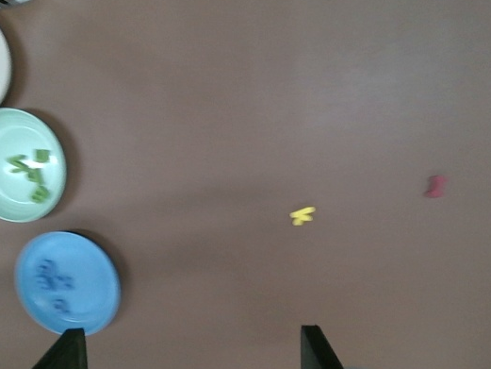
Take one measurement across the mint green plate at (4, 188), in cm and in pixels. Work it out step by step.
Real size ≈ 19.8 cm
Opposite edges: (13, 109), (13, 221)
Size in the image = 221 - 109 = 112 px
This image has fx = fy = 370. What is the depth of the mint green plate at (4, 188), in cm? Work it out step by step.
Distance = focal length × real size / size in the image = 370 × 19.8 / 112 = 65.4 cm
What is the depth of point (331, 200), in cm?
57.5
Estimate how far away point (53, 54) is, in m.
0.61
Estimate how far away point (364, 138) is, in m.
0.55
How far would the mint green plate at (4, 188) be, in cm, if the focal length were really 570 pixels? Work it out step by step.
Distance = focal length × real size / size in the image = 570 × 19.8 / 112 = 100.8 cm
